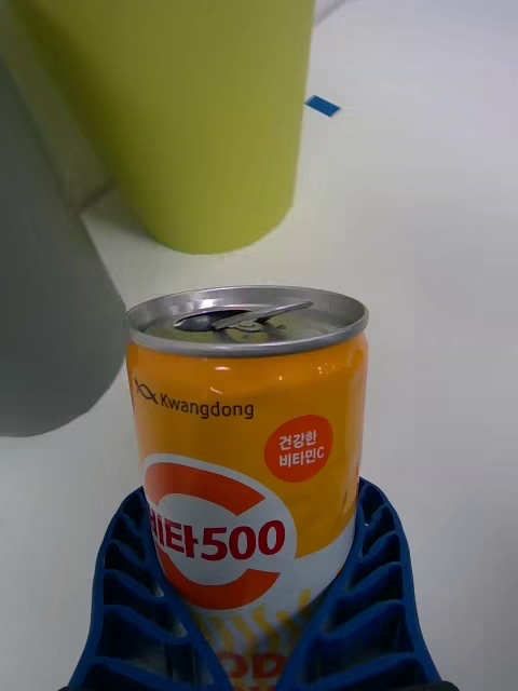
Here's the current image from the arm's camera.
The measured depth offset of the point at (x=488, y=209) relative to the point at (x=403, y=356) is 2.2 in.
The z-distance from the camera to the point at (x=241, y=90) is 9.5 in.
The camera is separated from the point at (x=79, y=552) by 11.3 in.
